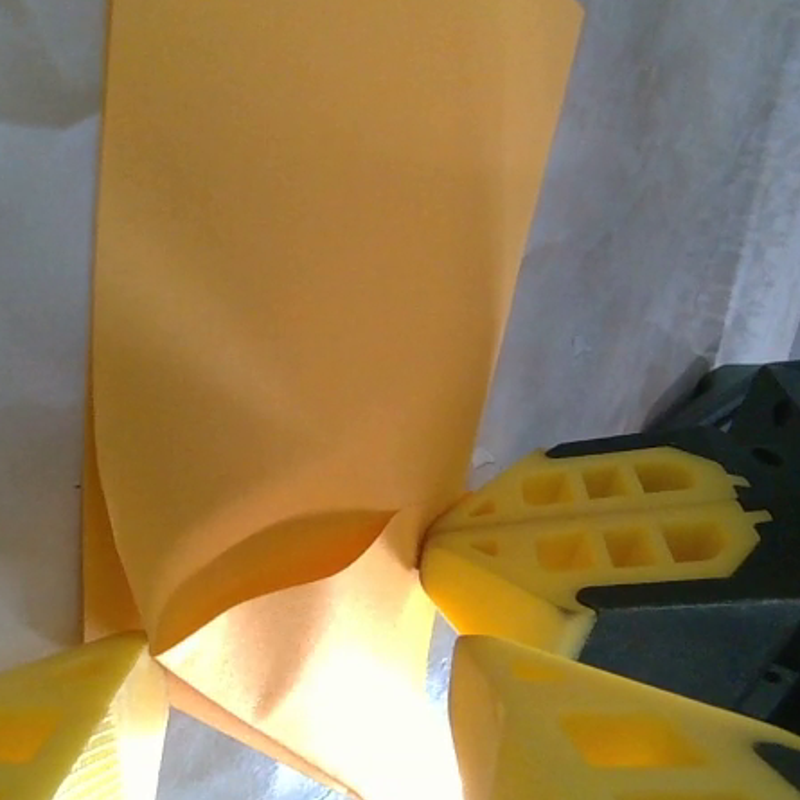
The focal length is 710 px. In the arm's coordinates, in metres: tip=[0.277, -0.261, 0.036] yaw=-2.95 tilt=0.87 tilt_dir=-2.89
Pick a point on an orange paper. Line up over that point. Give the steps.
Orange paper: at (328, 139)
Spot straight below the gripper: (213, 609)
Offset right in the picture ≈ 0.026 m
Offset up in the picture ≈ 0.064 m
Picture right, in the arm's axes = (cos(yaw), sin(yaw)) = (cos(-2.95), sin(-2.95)) = (-0.982, -0.190)
Picture up, in the arm's axes = (-sin(yaw), cos(yaw)) = (0.190, -0.982)
Move = offset right × picture right + offset up × picture up = 0.026 × (-0.982, -0.190) + 0.064 × (0.190, -0.982) = (-0.013, -0.068) m
Target = tip + move = (0.277, -0.261) + (-0.013, -0.068) = (0.264, -0.329) m
Distance to move = √((-0.013)² + (-0.068)²) = 0.069 m
Lined up to begin with (within 0.02 m)? 0.069 ≥ 0.02, so no
